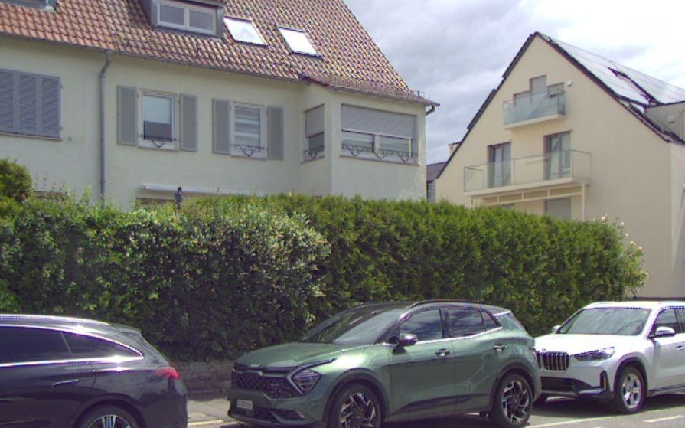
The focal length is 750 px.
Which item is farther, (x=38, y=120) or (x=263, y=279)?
(x=38, y=120)

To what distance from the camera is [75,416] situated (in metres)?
6.35

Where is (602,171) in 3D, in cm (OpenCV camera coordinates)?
(1046, -157, 3317)

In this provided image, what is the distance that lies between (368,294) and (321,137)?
912cm

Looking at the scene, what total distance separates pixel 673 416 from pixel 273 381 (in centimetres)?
581

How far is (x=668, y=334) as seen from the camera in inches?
500

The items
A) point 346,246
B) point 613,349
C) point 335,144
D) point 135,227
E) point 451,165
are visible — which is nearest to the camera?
point 135,227

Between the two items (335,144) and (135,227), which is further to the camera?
(335,144)

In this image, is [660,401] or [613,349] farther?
[660,401]

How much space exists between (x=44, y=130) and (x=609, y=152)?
23330 millimetres

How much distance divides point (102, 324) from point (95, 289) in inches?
19.9

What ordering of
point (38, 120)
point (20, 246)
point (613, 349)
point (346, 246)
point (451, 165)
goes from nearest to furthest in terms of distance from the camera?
point (20, 246) < point (613, 349) < point (346, 246) < point (38, 120) < point (451, 165)

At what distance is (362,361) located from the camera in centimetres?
864

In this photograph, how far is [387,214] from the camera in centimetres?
1433

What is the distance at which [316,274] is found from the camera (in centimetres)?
1302

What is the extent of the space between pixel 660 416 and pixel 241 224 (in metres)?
6.51

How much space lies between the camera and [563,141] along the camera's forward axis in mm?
34522

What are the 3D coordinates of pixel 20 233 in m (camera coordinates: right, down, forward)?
(-4.37, 0.23, 9.77)

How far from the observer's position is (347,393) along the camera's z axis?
8.89 m

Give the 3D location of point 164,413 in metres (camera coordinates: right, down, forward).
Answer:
(-1.71, 1.85, 6.99)

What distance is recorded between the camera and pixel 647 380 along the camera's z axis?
40.0 feet

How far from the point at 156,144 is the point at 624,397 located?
525 inches

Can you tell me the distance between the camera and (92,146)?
19.2 m
